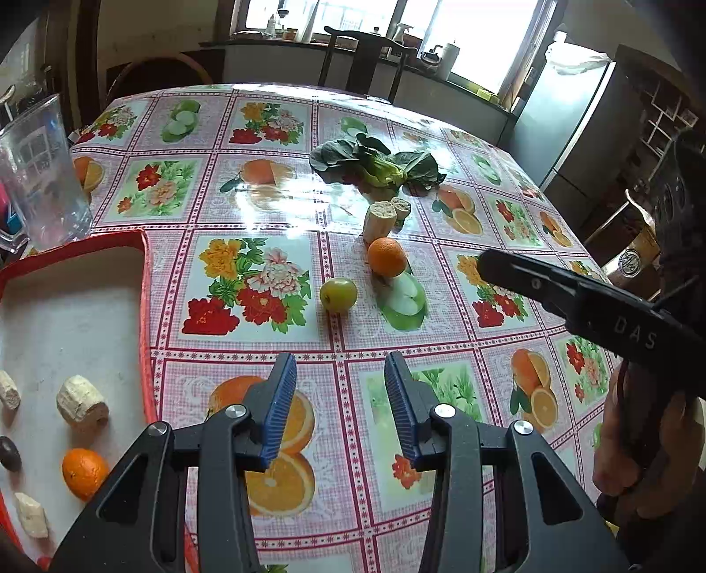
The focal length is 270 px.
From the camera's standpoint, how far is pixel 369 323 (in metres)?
0.203

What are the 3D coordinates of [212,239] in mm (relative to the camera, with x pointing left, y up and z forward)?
(109, 43, 214)

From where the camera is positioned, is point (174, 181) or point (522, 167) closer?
point (174, 181)

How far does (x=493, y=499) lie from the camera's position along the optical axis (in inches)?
5.27

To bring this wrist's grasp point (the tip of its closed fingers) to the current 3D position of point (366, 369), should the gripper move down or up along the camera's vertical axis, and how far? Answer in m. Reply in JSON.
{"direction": "down", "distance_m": 0.020}

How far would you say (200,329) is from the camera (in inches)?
6.62

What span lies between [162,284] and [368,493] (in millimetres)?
206

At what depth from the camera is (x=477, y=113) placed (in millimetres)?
1258

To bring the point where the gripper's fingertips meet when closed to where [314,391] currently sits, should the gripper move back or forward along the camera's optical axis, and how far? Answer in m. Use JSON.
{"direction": "forward", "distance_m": 0.033}

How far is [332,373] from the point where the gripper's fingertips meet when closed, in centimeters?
4.9

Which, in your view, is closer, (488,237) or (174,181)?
(174,181)

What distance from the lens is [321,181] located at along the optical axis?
11.36 inches

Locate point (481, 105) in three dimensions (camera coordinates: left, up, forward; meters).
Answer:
(-0.871, 1.126, 1.213)

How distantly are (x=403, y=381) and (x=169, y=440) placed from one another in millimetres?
81

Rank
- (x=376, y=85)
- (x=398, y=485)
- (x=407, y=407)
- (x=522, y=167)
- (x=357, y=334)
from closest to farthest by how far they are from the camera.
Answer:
(x=407, y=407)
(x=398, y=485)
(x=357, y=334)
(x=376, y=85)
(x=522, y=167)

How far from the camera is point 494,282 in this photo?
126mm

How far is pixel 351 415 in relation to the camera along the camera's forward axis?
0.524 feet

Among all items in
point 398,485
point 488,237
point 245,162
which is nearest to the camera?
point 398,485

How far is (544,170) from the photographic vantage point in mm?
1060

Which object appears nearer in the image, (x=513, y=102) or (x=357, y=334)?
(x=357, y=334)

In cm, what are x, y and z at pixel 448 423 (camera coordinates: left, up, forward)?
(-3.2, -4.0, 6.8)

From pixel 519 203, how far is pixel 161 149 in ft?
1.814

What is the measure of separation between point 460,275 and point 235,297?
0.213m

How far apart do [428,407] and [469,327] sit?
0.170m

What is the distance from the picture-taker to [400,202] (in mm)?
274

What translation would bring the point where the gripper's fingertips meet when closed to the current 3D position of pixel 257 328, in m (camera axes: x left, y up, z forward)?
(0.056, 0.008, 0.049)

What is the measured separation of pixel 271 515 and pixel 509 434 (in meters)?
0.133
